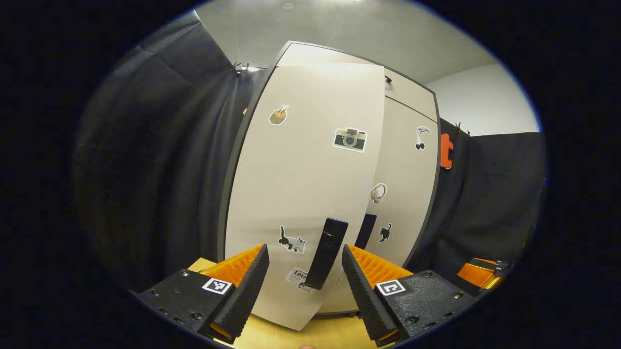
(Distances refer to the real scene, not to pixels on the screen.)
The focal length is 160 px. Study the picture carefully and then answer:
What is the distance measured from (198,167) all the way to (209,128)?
0.682 feet

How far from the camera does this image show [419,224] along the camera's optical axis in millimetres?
278

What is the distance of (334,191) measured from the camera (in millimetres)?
204

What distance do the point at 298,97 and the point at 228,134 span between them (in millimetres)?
562

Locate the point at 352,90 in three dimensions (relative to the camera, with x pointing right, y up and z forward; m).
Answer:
(0.065, 0.148, 0.209)

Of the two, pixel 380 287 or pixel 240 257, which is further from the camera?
pixel 240 257

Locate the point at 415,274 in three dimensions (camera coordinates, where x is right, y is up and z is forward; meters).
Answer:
(0.066, -0.070, 0.064)

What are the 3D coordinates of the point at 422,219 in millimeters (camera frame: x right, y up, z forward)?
(251, -112, 278)

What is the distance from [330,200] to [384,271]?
0.423 feet

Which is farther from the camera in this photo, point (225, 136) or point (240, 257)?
point (225, 136)

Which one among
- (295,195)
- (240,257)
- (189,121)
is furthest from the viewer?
(189,121)

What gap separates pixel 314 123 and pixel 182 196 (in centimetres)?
68.4

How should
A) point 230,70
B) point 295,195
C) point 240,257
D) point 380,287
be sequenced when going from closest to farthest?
point 380,287 < point 240,257 < point 295,195 < point 230,70

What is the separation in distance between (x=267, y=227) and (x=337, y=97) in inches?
9.69

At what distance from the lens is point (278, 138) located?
22.7cm

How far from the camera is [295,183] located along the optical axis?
0.710 ft

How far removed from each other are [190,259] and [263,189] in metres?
0.773

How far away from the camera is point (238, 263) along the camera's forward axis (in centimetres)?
9.7

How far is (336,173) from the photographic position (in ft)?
0.674

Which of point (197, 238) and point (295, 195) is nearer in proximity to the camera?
point (295, 195)

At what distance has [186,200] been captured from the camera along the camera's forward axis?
0.549 metres

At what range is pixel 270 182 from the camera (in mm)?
224

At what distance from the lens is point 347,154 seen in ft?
0.667
